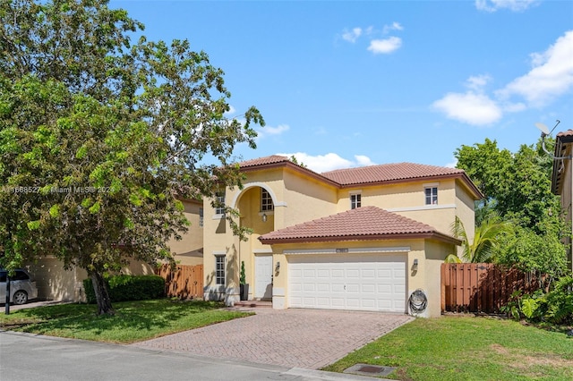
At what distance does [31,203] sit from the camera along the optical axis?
14.8 meters

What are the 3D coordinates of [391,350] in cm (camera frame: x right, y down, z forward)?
(250, 380, 1184)

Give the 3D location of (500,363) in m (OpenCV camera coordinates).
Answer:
(4.46, 3.62, 10.41)

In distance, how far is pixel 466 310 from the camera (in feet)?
62.7

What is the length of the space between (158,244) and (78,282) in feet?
34.8

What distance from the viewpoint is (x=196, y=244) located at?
32.5 meters

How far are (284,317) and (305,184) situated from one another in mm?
8214

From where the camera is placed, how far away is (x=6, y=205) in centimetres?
1438

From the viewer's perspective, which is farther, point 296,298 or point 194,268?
point 194,268

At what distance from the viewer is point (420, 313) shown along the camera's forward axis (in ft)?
58.7

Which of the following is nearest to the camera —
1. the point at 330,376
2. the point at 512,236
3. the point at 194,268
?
the point at 330,376

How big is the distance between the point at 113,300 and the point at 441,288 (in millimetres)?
15921

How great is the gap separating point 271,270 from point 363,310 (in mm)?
6286

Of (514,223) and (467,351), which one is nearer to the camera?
(467,351)

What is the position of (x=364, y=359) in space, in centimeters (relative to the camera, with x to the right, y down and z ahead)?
(172, 372, 1094)

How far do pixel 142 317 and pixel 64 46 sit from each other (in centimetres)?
1057

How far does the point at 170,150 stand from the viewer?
17.7 meters

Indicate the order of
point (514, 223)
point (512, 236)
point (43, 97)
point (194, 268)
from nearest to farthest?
point (43, 97), point (512, 236), point (194, 268), point (514, 223)

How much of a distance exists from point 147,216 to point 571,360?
477 inches

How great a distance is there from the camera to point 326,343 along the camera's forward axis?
13.1 meters

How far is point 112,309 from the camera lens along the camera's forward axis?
61.1 ft

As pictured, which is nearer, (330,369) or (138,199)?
(330,369)

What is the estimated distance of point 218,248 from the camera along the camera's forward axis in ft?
80.9
